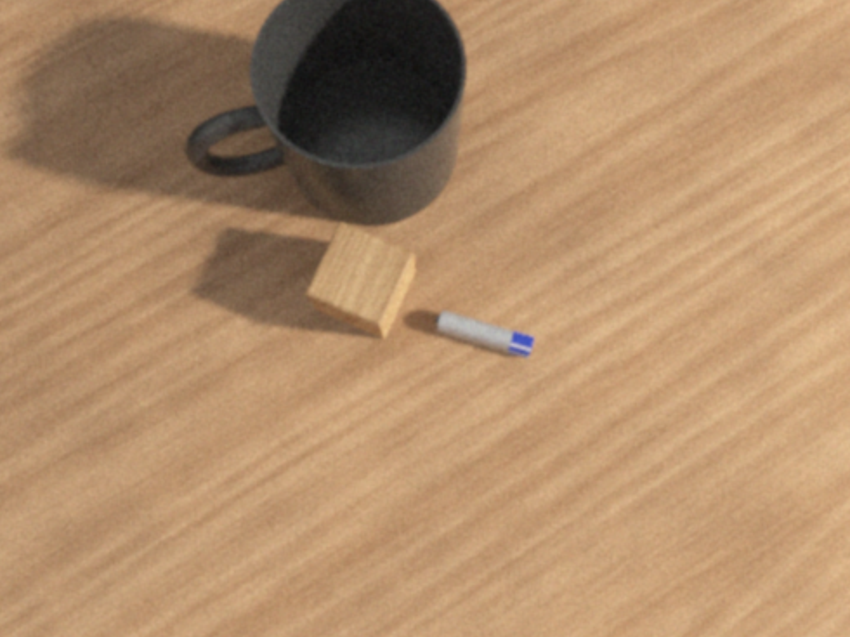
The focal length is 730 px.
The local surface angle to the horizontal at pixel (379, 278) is 0°.
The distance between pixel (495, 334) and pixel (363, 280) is 6.6 cm.
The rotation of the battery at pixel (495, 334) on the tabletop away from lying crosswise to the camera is 17°.
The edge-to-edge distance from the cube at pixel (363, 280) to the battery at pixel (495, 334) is 1.9 cm.
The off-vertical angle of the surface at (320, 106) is 90°.
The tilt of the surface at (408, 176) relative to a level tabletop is 90°.
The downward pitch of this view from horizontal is 79°.
